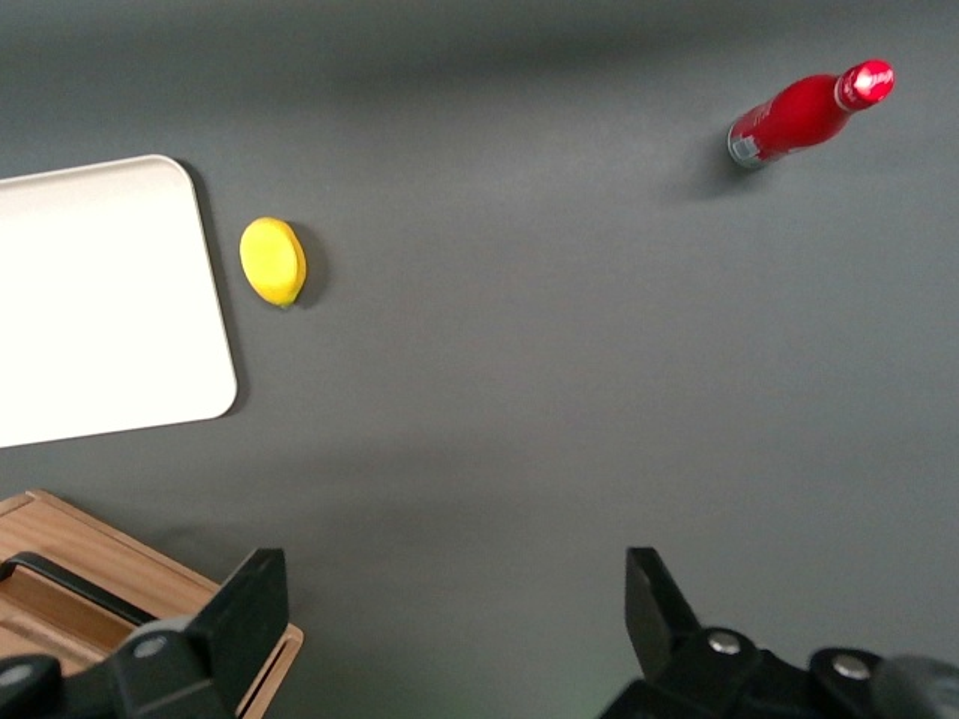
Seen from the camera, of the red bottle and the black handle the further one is the black handle.
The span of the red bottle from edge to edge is 5.3 cm.
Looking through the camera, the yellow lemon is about 55.5 cm away.
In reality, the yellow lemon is 6.2 cm wide.
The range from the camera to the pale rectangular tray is 59.8 cm.
